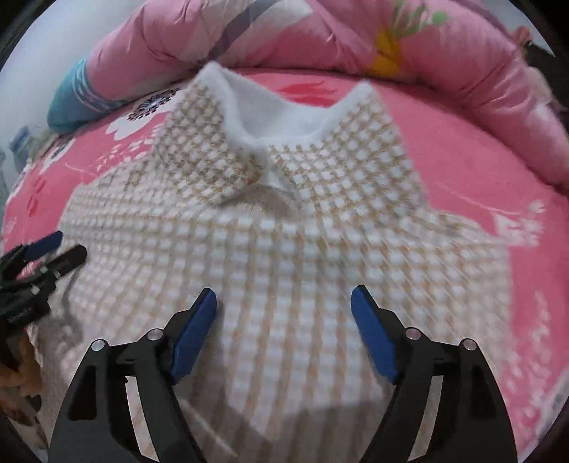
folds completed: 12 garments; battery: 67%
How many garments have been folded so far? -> 12 garments
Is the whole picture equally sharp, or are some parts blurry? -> Some parts are blurry, especially toward the right.
Has the spot at (426, 265) got more than 50mm of space between it and the camera? -> yes
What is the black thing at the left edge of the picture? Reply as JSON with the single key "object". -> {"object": "part of a black mechanical device"}
Roughly how far is the checked fleece garment located at (284, 249) from the spot at (379, 314) in the actual scene? -> 68mm
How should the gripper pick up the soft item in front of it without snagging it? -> Pinch a loose fold gently and lift slowly.
